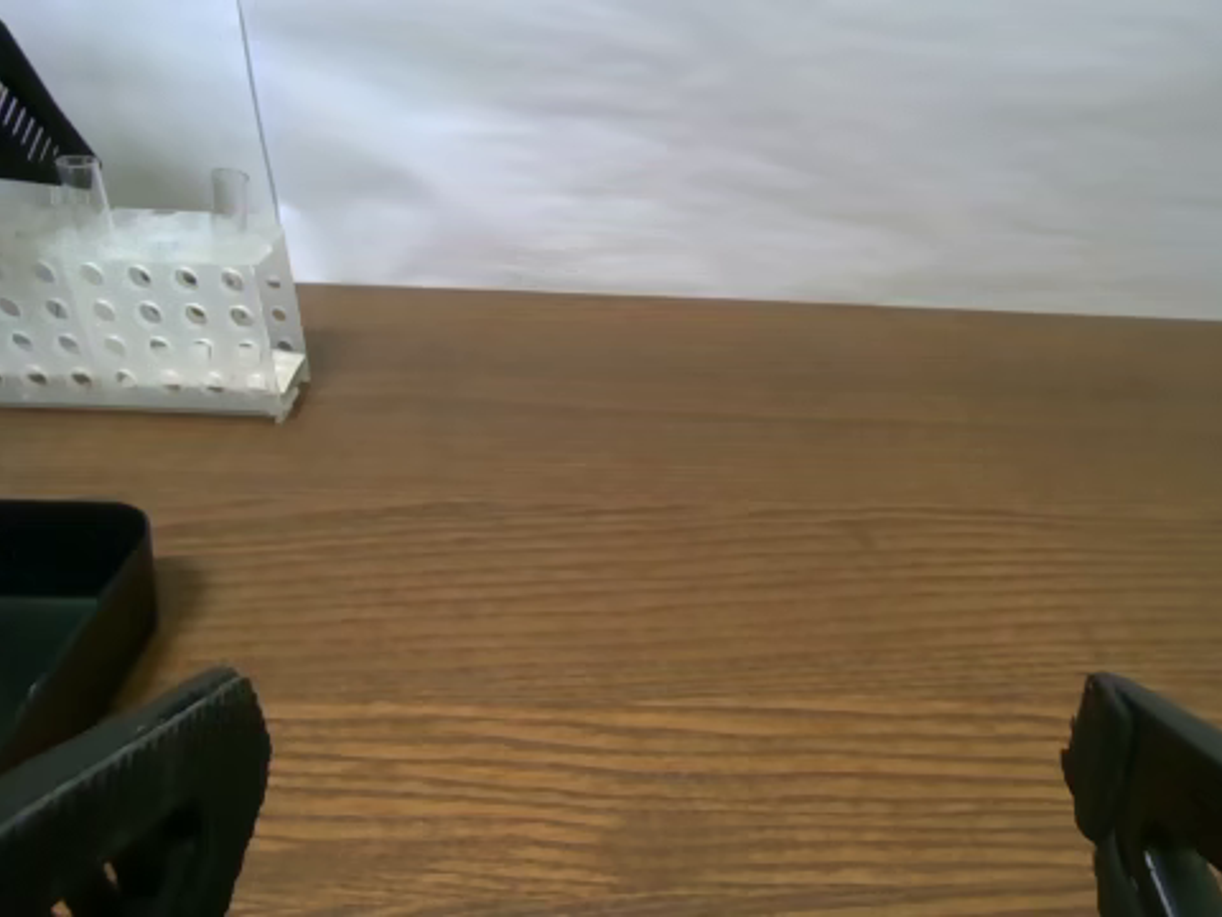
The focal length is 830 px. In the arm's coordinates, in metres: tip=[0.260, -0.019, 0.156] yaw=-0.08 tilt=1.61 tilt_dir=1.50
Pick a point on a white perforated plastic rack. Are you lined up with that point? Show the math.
White perforated plastic rack: pixel (75, 304)
Going straight down, the gripper lands: below the picture
Offset right in the picture: about -0.305 m
Offset up in the picture: about 0.298 m
Picture right, in the arm's axes = (cos(yaw), sin(yaw)) = (cos(-0.08), sin(-0.08)) = (0.997, -0.080)
Picture up, in the arm's axes = (-sin(yaw), cos(yaw)) = (0.080, 0.997)
Move = offset right * picture right + offset up * picture up = -0.305 * (0.997, -0.080) + 0.298 * (0.080, 0.997) = (-0.280, 0.322) m
New position = tip + move = (0.260, -0.019) + (-0.280, 0.322) = (-0.020, 0.303) m
Distance to move = sqrt((-0.280)^2 + 0.322^2) = 0.427 m
Lined up (within 0.02 m)? 0.427 >= 0.02, so no
